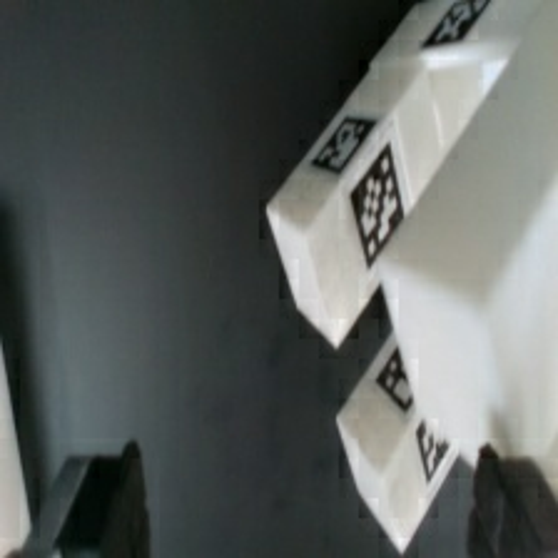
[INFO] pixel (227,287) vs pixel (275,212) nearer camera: pixel (275,212)
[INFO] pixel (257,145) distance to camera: 196 mm
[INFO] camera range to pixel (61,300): 212 mm
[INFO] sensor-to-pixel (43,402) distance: 227 mm
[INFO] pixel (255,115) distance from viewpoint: 192 mm
